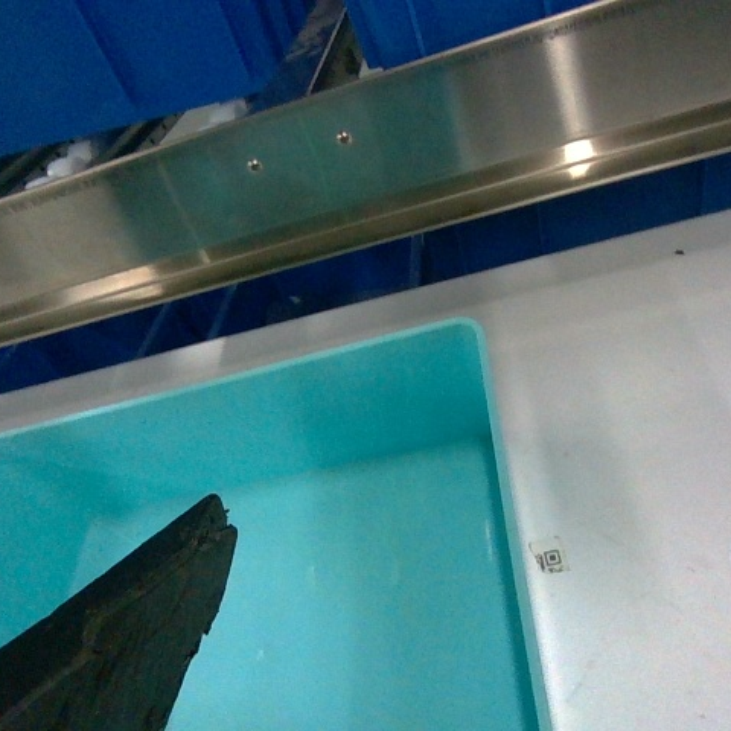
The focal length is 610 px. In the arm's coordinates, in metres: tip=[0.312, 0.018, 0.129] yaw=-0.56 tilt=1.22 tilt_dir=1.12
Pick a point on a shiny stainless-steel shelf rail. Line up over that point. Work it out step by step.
Shiny stainless-steel shelf rail: at (396, 143)
Where the gripper would land: below the image
Offset right in the image ≈ -0.060 m
Offset up in the image ≈ 0.281 m
Image right, in the arm's axes = (cos(yaw), sin(yaw)) = (cos(-0.56), sin(-0.56)) = (0.847, -0.531)
Image up, in the arm's axes = (-sin(yaw), cos(yaw)) = (0.531, 0.847)
Move = offset right · image right + offset up · image up = -0.060 · (0.847, -0.531) + 0.281 · (0.531, 0.847) = (0.098, 0.270) m
Target = tip + move = (0.312, 0.018) + (0.098, 0.270) = (0.410, 0.288) m
Length of the move = √(0.098² + 0.270²) = 0.287 m
Lined up before the move (within 0.02 m)? 0.287 ≥ 0.02, so no
